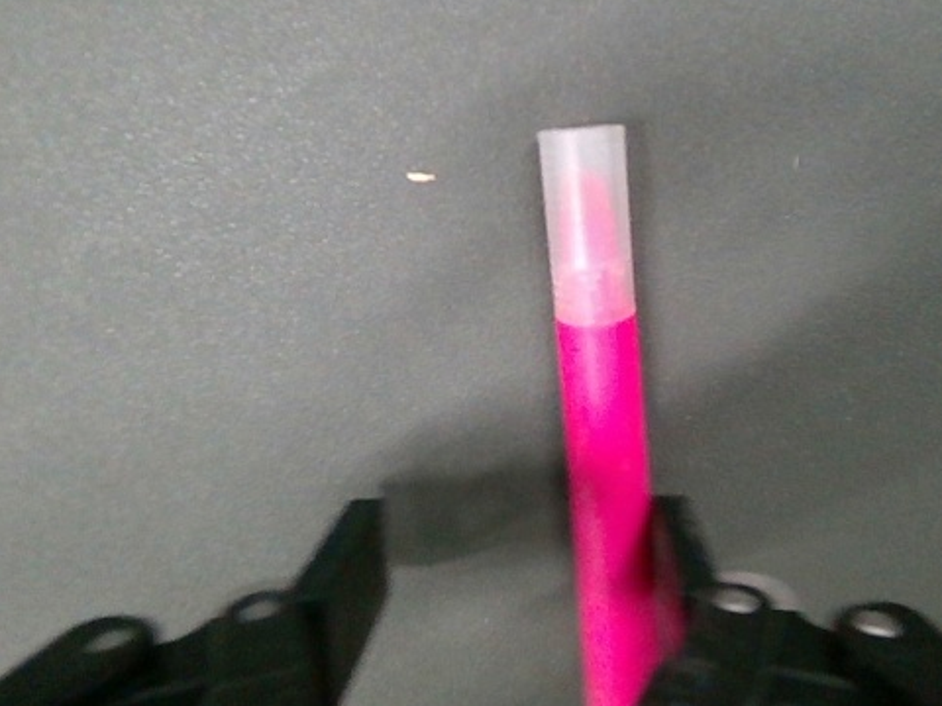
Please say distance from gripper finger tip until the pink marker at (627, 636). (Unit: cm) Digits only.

3

